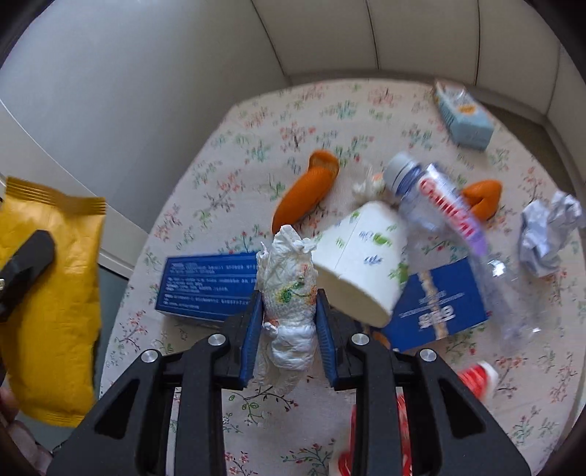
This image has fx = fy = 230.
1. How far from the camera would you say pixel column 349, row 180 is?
8.6 inches
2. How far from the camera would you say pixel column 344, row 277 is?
5.1 inches
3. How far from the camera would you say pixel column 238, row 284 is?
6.6 inches
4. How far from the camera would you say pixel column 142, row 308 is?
9.4 inches
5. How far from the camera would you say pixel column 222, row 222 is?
9.9 inches
